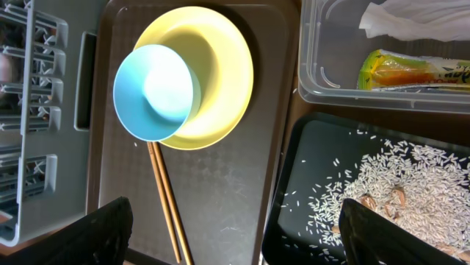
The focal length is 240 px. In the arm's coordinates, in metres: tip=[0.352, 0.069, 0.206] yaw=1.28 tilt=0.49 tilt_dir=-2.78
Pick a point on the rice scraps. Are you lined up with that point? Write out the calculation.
Rice scraps: at (411, 183)
Where the gripper would land: (285, 153)
Gap right in the image ≈ 0.135 m
Gap up in the image ≈ -0.028 m
Image right, in the arm's axes = (cos(yaw), sin(yaw)) = (cos(1.28), sin(1.28)) = (0.287, 0.958)
Image up, in the arm's axes = (-sin(yaw), cos(yaw)) = (-0.958, 0.287)
Move = gap right × image right + gap up × image up = 0.135 × (0.287, 0.958) + (-0.028) × (-0.958, 0.287) = (0.066, 0.121) m
Target = tip + move = (0.352, 0.069) + (0.066, 0.121) = (0.418, 0.190) m
Length of the move = √(0.066² + 0.121²) = 0.138 m
Lined up (within 0.02 m)? 0.138 ≥ 0.02, so no
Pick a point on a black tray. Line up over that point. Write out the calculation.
Black tray: at (319, 147)
Where the gripper would land: (285, 153)
Gap right in the image ≈ 0.039 m
Gap up in the image ≈ 0.007 m
Image right, in the arm's axes = (cos(yaw), sin(yaw)) = (cos(1.28), sin(1.28)) = (0.287, 0.958)
Image up, in the arm's axes = (-sin(yaw), cos(yaw)) = (-0.958, 0.287)
Move = gap right × image right + gap up × image up = 0.039 × (0.287, 0.958) + 0.007 × (-0.958, 0.287) = (0.004, 0.039) m
Target = tip + move = (0.352, 0.069) + (0.004, 0.039) = (0.356, 0.108) m
Length of the move = √(0.004² + 0.039²) = 0.039 m
Lined up before the move (within 0.02 m)? 0.039 ≥ 0.02, so no
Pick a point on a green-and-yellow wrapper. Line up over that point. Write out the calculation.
Green-and-yellow wrapper: at (415, 72)
Where the gripper would land: (285, 153)
Gap right in the image ≈ 0.124 m
Gap up in the image ≈ 0.086 m
Image right, in the arm's axes = (cos(yaw), sin(yaw)) = (cos(1.28), sin(1.28)) = (0.287, 0.958)
Image up, in the arm's axes = (-sin(yaw), cos(yaw)) = (-0.958, 0.287)
Move = gap right × image right + gap up × image up = 0.124 × (0.287, 0.958) + 0.086 × (-0.958, 0.287) = (-0.047, 0.143) m
Target = tip + move = (0.352, 0.069) + (-0.047, 0.143) = (0.305, 0.212) m
Length of the move = √((-0.047)² + 0.143²) = 0.151 m
Lined up before the move (within 0.02 m)? 0.151 ≥ 0.02, so no
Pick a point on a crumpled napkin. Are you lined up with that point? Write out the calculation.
Crumpled napkin: at (418, 18)
Where the gripper would land: (285, 153)
Gap right in the image ≈ 0.126 m
Gap up in the image ≈ 0.139 m
Image right, in the arm's axes = (cos(yaw), sin(yaw)) = (cos(1.28), sin(1.28)) = (0.287, 0.958)
Image up, in the arm's axes = (-sin(yaw), cos(yaw)) = (-0.958, 0.287)
Move = gap right × image right + gap up × image up = 0.126 × (0.287, 0.958) + 0.139 × (-0.958, 0.287) = (-0.097, 0.161) m
Target = tip + move = (0.352, 0.069) + (-0.097, 0.161) = (0.255, 0.230) m
Length of the move = √((-0.097)² + 0.161²) = 0.188 m
Lined up (within 0.02 m)? 0.188 ≥ 0.02, so no
